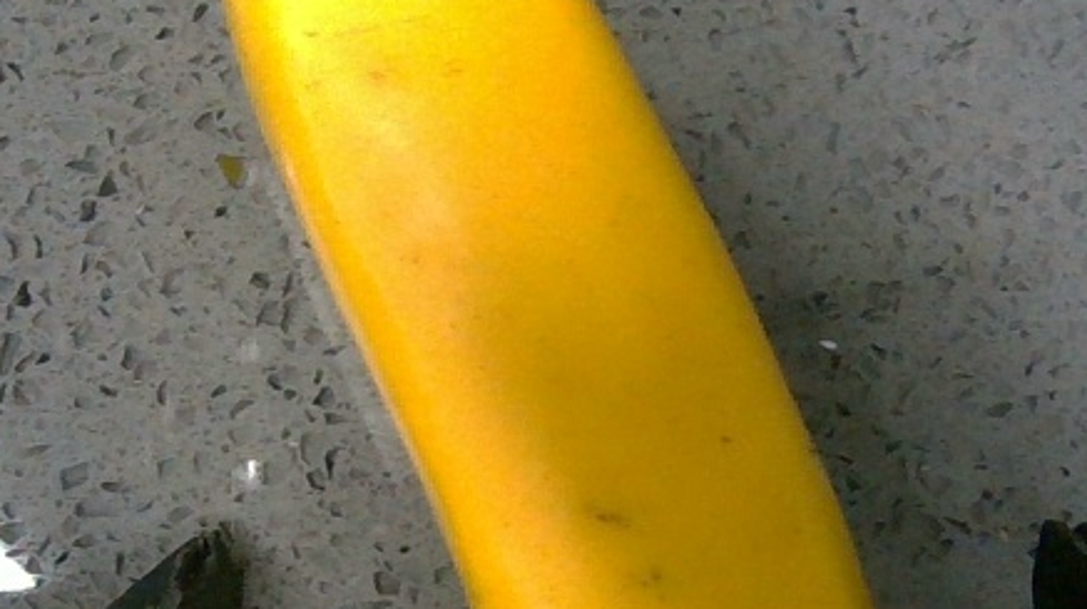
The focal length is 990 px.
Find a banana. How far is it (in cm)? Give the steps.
Location: (548, 396)
Edges: (389, 406), (741, 280)
Size in pixels = sqrt((741 - 389)^2 + (406 - 280)^2) = 374 px
True size ≈ 3.2 cm
Depth = focal length * true size / size in pixels = 990 * 3.2 / 374 = 8.5 cm
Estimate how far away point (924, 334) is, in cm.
12.5
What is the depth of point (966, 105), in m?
0.130
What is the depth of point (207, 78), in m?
0.109
